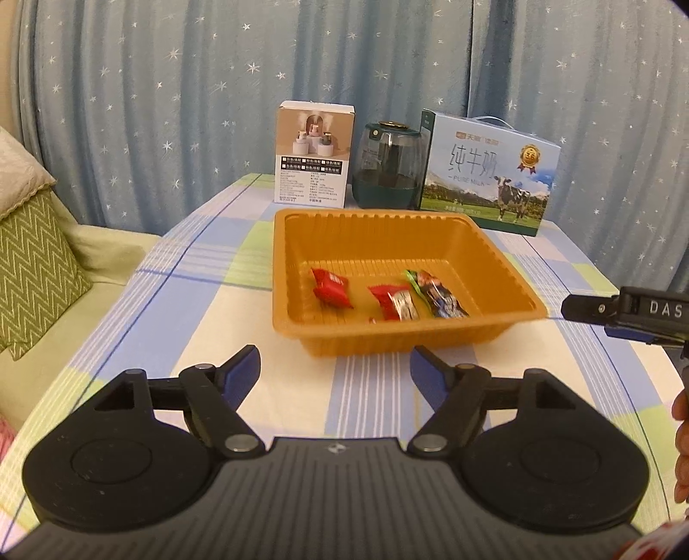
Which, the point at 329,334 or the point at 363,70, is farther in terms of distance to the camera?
the point at 363,70

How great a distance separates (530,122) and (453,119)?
0.34 m

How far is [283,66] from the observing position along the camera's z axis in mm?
643

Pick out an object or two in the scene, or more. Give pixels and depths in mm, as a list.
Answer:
- red candy (331, 287): 341 mm
- small box (312, 153): 546 mm
- dark wrapped bar (437, 294): 357 mm
- milk carton (491, 172): 536 mm
- orange tray (379, 224): 420 mm
- checked tablecloth (216, 302): 350 mm

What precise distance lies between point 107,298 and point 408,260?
0.88 meters

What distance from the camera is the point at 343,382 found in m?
0.28

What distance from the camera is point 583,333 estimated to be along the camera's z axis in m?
0.35

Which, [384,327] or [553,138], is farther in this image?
[553,138]

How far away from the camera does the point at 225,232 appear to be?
1.575ft

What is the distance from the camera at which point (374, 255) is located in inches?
17.19

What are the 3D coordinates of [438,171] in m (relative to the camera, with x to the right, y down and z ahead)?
(0.186, -0.185, 0.547)

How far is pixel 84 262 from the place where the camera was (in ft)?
2.72

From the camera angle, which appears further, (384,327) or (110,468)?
(384,327)

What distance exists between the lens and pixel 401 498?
4.5 cm

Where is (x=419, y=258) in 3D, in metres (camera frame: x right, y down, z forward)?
(0.119, -0.020, 0.449)

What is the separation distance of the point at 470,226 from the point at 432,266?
0.258 ft

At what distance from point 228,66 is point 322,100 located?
26.2 centimetres

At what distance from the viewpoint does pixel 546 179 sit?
526 millimetres
